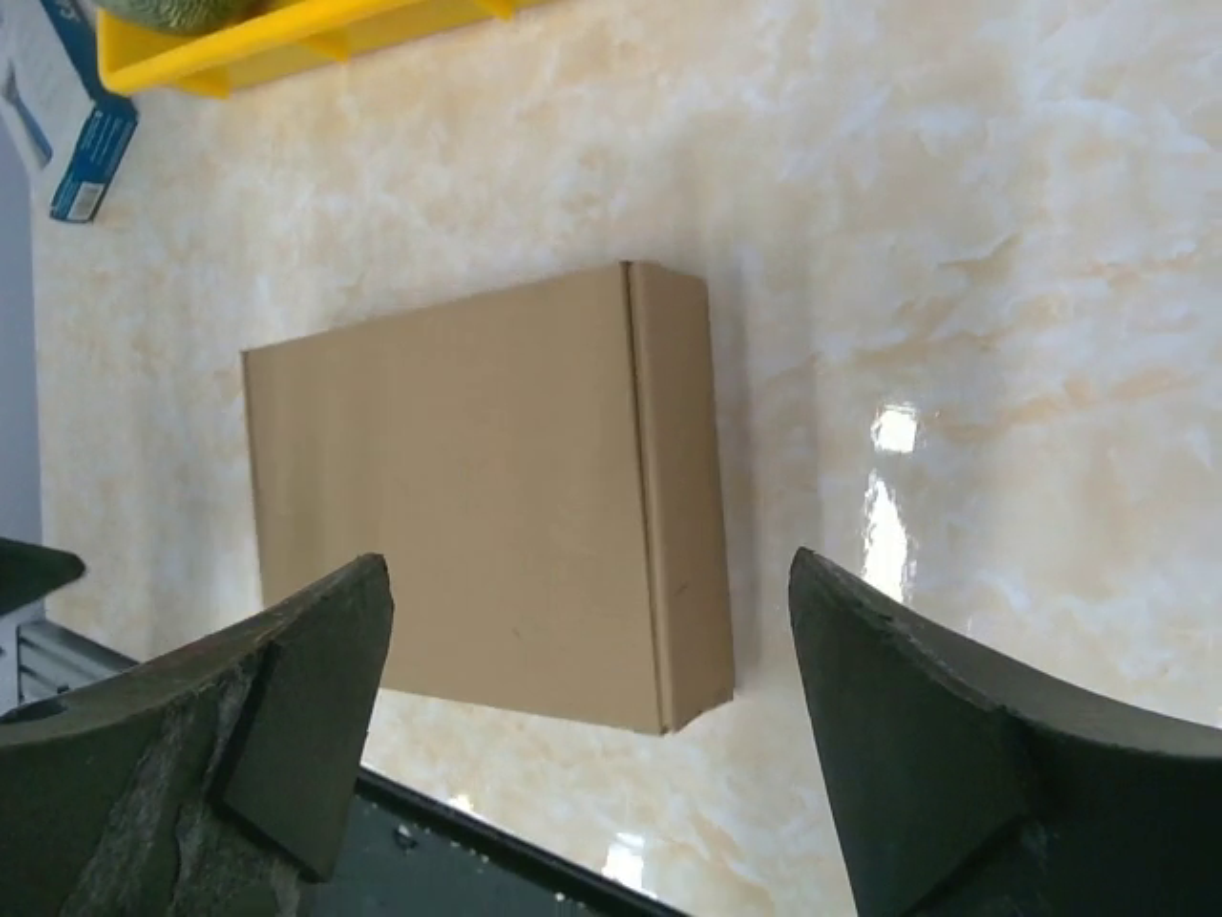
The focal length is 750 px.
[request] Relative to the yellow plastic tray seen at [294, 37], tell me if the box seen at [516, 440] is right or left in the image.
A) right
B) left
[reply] A) right
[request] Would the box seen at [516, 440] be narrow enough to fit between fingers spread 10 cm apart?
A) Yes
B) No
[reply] B) No
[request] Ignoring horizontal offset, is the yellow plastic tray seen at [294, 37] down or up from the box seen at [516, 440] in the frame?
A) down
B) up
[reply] B) up
